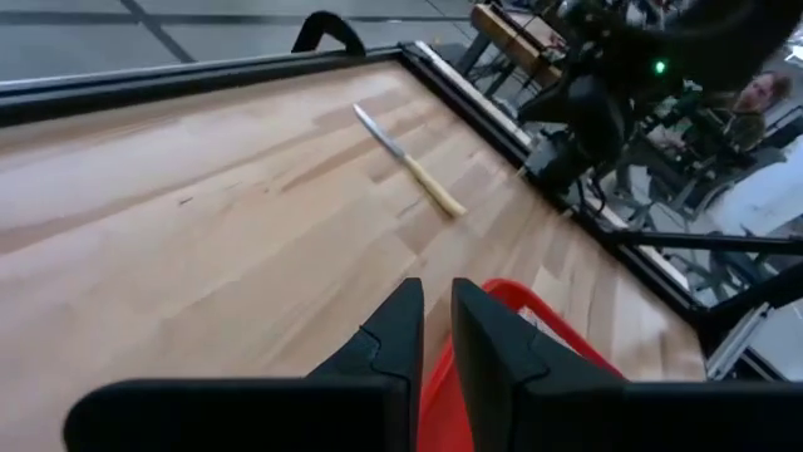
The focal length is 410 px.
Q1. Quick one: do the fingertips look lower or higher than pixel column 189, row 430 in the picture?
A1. higher

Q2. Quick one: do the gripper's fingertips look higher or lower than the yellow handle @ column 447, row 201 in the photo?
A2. lower

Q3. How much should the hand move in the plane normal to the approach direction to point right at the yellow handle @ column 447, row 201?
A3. right by 4 cm, then down by 9 cm

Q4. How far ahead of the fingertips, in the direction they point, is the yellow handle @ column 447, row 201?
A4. 40 cm

